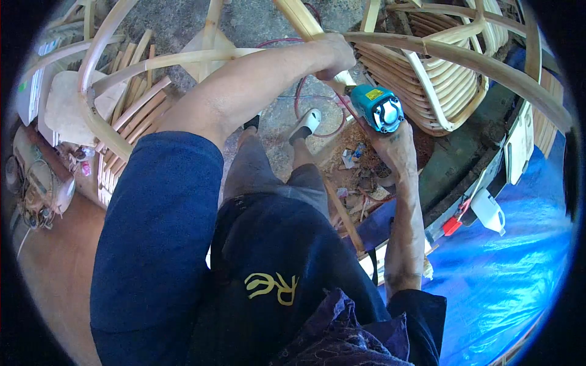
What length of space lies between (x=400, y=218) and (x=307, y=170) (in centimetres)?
56.7

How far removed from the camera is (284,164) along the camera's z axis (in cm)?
132.6

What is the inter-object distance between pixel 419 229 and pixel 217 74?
0.401m

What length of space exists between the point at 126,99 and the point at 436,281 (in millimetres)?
2542

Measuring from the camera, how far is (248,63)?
0.602 ft

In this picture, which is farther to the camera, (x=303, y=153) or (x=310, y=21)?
(x=303, y=153)

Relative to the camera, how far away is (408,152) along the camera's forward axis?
0.898ft

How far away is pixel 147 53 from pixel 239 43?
1.784 ft

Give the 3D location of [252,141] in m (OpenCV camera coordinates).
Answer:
(-0.135, -0.125, 0.663)

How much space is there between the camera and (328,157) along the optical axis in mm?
1351

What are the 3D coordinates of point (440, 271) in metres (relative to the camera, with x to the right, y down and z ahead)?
(1.223, 0.783, 1.010)

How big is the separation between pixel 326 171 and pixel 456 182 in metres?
0.950

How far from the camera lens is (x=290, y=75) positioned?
0.229m

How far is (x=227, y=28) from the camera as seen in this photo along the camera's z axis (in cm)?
70.3

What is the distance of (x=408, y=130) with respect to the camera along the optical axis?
27.5cm

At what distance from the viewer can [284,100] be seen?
1.034 meters

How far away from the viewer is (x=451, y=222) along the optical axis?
739 mm

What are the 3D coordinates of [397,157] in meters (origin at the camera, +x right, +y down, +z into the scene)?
(0.181, -0.031, 0.279)

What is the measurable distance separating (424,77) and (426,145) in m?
0.607
